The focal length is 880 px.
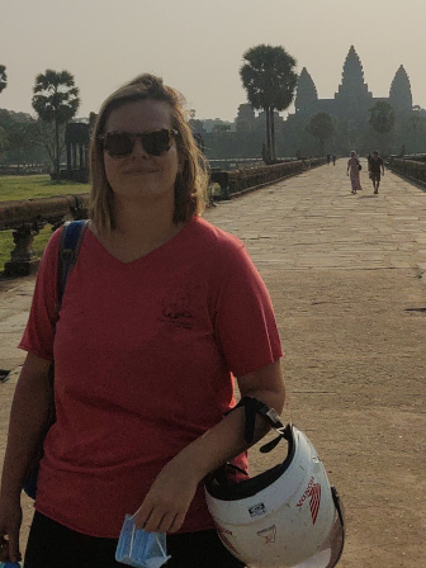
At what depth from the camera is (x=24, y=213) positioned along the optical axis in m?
10.1

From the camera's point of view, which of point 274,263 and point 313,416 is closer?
point 313,416

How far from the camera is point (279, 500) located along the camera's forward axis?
162 cm

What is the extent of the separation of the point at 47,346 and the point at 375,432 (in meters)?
2.78

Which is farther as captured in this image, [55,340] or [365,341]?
[365,341]

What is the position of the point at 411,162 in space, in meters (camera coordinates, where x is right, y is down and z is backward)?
(9.93, -6.05, -43.12)

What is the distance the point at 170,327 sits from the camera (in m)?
1.74

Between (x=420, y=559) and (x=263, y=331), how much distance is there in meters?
1.69

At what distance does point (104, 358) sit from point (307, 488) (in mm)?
464

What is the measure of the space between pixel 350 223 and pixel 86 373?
49.3 ft

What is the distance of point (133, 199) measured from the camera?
1.90 meters

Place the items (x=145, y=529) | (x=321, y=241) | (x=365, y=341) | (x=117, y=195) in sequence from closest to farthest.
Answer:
(x=145, y=529), (x=117, y=195), (x=365, y=341), (x=321, y=241)

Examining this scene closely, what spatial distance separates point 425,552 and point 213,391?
1.70 metres

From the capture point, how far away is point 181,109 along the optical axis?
81.0 inches

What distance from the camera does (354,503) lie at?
3594mm

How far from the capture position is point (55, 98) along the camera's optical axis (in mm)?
75382

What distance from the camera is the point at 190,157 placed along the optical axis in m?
2.03

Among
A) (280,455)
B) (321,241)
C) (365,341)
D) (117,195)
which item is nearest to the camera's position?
(117,195)

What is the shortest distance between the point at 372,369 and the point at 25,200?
5.89 m

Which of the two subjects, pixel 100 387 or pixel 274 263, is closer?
pixel 100 387

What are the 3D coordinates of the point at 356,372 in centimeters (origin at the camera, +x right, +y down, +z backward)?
(92, 55, -564)

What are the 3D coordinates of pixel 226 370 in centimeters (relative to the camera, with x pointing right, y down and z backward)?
(3, 17, -183)

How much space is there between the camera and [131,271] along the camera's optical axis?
181 cm
